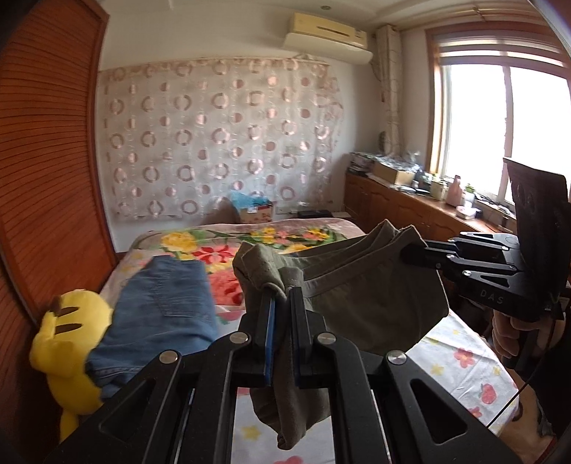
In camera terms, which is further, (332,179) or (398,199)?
(332,179)

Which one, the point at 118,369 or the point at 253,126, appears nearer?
the point at 118,369

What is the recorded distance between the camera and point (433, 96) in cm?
143.9

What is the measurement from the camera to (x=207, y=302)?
298 millimetres

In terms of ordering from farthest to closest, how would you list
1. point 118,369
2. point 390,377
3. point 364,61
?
point 364,61, point 118,369, point 390,377

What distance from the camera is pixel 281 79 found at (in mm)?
1688

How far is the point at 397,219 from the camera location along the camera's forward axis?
169.2 centimetres

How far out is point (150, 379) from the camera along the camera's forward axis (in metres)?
0.049

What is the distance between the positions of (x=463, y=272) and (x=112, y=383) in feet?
1.148

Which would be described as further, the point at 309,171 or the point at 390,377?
the point at 309,171

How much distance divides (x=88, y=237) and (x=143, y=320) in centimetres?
82.0

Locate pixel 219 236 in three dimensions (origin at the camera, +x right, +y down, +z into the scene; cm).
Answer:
(-37.4, 2.3, 125.7)

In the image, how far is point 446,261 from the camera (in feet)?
0.457

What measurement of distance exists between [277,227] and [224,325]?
1062mm

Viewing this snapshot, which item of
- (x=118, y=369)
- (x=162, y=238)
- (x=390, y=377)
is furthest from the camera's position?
(x=162, y=238)

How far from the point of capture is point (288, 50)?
1.586m

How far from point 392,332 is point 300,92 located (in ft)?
6.897

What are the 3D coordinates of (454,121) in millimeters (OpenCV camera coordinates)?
(1469, -979, 1424)

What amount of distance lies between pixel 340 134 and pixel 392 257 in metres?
2.178

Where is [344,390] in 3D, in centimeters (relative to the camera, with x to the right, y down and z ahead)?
(1.6, 4.3, 5.0)

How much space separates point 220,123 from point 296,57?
93.5 cm

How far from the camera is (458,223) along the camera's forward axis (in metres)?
1.167

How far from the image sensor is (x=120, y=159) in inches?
59.52
